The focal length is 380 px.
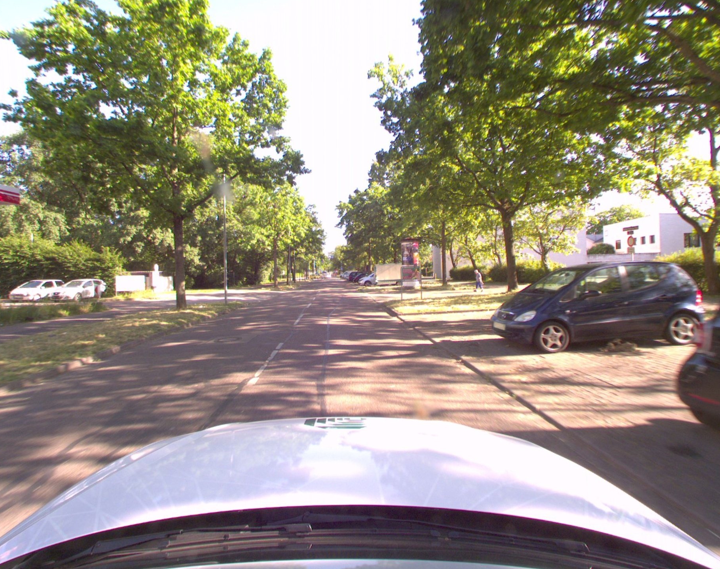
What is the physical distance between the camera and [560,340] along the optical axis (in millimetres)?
7407

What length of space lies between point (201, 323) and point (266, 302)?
30.3 feet

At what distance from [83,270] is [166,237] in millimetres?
11336

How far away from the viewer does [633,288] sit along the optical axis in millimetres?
7582

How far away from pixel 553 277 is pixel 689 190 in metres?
13.6

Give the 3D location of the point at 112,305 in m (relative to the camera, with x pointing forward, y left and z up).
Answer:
(21.38, 14.57, -1.18)

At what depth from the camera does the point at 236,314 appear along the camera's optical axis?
1636cm

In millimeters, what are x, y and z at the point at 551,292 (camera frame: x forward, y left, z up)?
(7579, -3578, -142)

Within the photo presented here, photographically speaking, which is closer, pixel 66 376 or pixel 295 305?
pixel 66 376

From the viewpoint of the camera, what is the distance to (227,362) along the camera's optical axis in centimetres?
685

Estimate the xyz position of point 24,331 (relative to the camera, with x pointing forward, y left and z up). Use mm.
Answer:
(11270, 10602, -1449)

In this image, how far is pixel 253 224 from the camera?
142 ft

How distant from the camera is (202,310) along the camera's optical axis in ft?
53.1

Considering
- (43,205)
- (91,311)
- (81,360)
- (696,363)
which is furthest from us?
(43,205)

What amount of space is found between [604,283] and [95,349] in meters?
11.5

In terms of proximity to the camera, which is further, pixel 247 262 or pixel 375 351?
pixel 247 262

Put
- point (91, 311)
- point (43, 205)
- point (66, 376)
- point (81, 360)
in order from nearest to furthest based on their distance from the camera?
point (66, 376), point (81, 360), point (91, 311), point (43, 205)

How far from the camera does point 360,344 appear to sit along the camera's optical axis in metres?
8.55

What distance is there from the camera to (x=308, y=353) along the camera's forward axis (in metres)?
7.51

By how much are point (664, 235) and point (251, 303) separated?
64.7m

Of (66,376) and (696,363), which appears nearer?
(696,363)

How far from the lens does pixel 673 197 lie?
725 inches

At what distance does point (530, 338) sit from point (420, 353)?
2018mm
